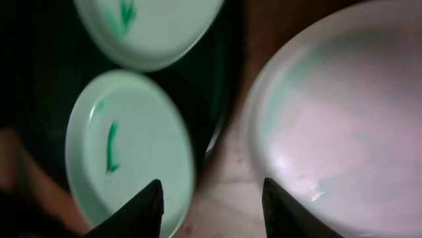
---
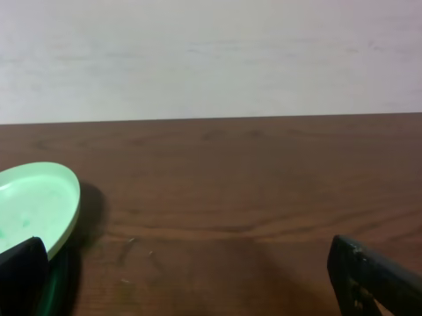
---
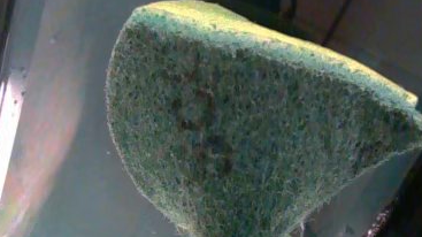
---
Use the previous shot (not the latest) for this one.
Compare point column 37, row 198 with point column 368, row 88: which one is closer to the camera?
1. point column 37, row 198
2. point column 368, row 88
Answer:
1
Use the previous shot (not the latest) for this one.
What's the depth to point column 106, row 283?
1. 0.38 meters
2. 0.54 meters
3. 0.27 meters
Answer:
3
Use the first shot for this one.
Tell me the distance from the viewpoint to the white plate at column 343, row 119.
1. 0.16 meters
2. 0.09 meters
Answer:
1
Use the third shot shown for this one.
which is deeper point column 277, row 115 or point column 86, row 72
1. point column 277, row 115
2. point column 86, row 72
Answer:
2
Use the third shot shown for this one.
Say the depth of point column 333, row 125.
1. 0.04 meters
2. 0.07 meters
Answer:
2
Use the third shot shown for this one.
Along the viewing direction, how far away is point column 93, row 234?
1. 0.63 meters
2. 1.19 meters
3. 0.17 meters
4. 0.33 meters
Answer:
3
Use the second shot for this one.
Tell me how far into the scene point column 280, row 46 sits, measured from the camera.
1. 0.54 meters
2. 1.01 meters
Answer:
1
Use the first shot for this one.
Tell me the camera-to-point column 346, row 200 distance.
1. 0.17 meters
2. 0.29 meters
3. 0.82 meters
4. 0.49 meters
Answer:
1
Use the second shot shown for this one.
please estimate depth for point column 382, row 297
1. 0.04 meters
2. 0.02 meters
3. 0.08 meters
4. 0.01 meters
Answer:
3
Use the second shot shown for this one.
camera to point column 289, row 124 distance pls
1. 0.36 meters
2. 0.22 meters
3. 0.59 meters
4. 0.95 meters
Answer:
3
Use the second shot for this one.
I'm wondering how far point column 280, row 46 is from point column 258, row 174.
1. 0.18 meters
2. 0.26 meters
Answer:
2
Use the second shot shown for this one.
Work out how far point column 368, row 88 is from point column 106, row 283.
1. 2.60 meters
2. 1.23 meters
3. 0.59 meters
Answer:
3
